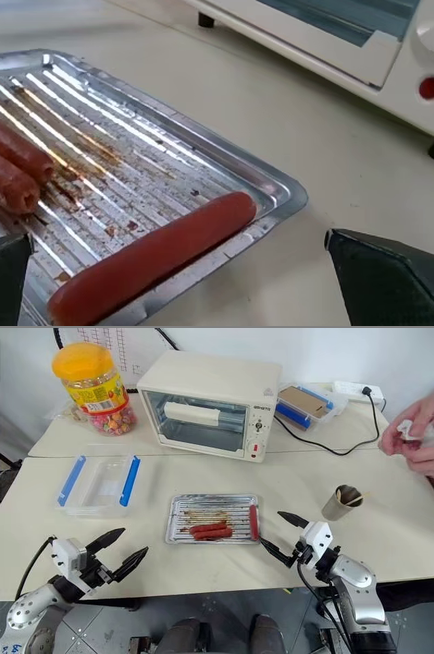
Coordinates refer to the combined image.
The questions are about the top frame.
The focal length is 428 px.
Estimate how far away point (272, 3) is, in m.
0.34
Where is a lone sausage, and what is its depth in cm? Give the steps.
Location: (146, 255)
Edges: (138, 239), (164, 281)
Apparent size = √((164 − 138)² + (281 − 239)²) = 49 px
Actual size ≈ 1.7 cm
Depth = focal length × actual size ÷ apparent size = 428 × 1.7 ÷ 49 = 14.8 cm
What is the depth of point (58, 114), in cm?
25.5
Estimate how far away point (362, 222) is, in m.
0.21
